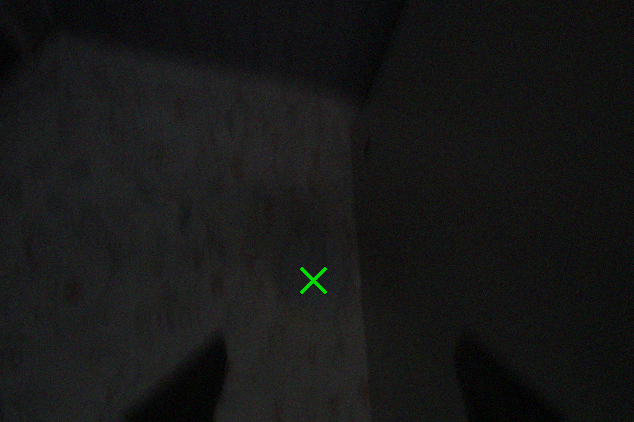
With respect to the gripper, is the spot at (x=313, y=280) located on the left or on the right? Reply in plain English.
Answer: left
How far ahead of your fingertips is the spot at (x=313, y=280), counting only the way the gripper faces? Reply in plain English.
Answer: I'd say 12.6 centimetres.
